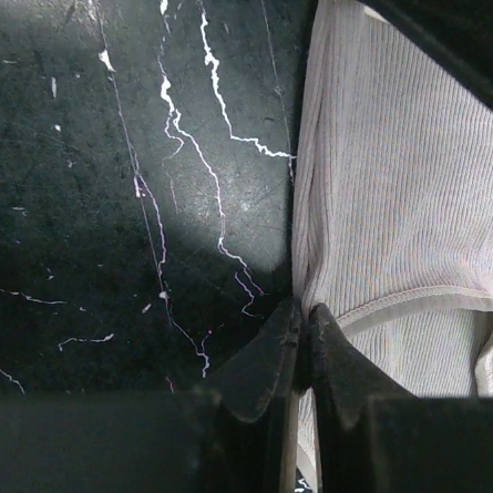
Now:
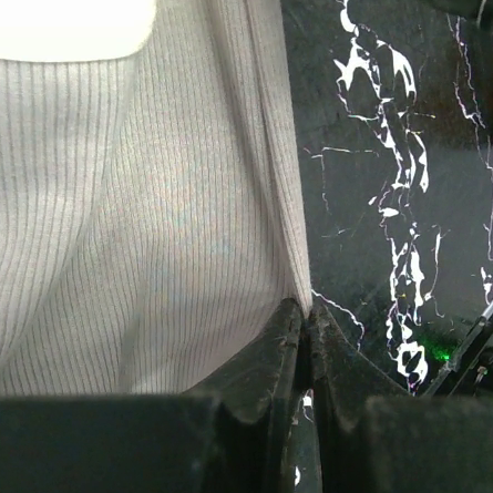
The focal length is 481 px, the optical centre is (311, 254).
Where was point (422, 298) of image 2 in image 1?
out of view
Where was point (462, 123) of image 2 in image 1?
out of view
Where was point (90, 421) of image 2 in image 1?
on the gripper
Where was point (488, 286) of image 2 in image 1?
out of view
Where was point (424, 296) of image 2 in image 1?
out of view
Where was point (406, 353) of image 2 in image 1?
out of view
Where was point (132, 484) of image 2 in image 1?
on the gripper
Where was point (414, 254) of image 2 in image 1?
out of view
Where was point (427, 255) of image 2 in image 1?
out of view
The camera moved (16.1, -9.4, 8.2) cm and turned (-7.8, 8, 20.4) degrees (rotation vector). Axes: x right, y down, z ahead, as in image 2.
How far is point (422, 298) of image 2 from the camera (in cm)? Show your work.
Match in image 1: out of view, so can't triangulate
Depth by eye ≈ 29.3 cm
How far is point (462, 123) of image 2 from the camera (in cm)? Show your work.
Match in image 1: out of view, so can't triangulate
Depth by eye ≈ 28.3 cm
